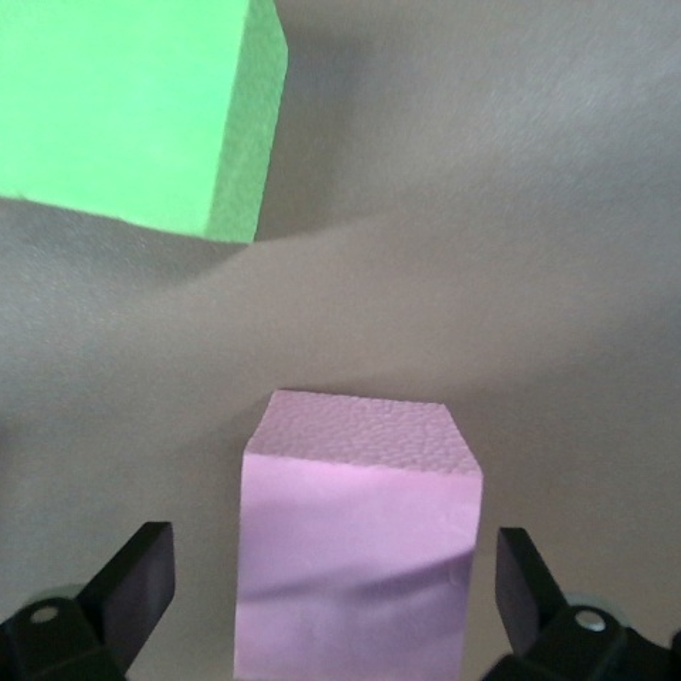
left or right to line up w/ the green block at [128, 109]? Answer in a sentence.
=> That's left.
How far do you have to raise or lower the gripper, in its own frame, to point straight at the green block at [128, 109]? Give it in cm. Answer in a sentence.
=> Go 11.6 centimetres up.
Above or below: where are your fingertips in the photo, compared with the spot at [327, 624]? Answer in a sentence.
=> In the photo, the fingertips are above the spot at [327, 624].
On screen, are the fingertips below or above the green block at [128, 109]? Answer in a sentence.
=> In the shot, the fingertips are below the green block at [128, 109].
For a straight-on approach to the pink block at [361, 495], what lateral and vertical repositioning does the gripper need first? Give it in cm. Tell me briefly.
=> 0.8 centimetres to the right and 2.9 centimetres up, roughly.
